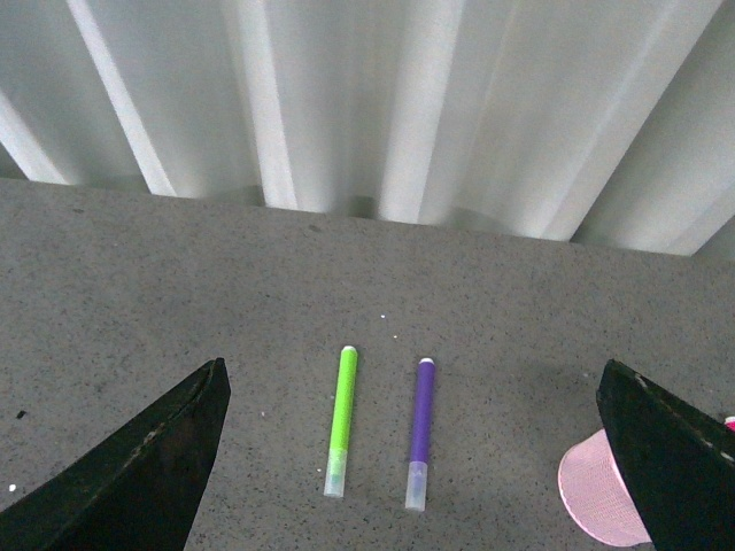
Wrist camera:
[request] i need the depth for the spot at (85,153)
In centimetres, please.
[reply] ~55.5 cm.
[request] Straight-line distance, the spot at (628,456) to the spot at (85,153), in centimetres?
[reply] ~64.0 cm.
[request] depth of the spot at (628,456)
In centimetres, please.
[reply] ~8.9 cm.
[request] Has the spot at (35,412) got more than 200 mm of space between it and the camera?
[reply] Yes.
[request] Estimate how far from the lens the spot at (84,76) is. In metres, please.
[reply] ~0.492 m.
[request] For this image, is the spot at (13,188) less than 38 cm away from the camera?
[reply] No.
